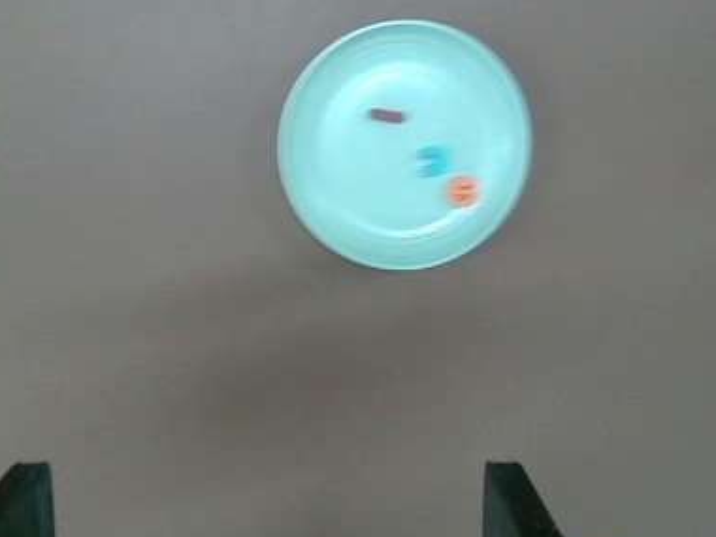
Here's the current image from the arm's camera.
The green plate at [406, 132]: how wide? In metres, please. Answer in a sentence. The width across the green plate at [406, 132] works out to 0.200 m.
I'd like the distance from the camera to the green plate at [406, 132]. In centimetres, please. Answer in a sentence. From the viewpoint of this photo, the green plate at [406, 132] is 59.7 cm away.
